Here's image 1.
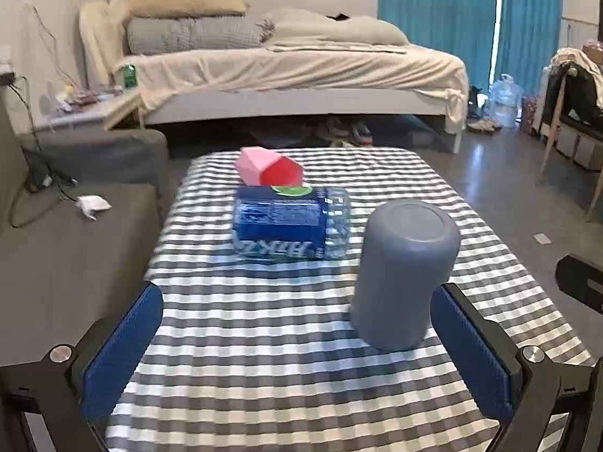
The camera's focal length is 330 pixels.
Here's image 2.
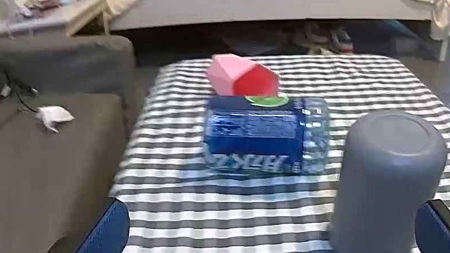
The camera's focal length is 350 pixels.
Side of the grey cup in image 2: right.
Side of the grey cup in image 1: right.
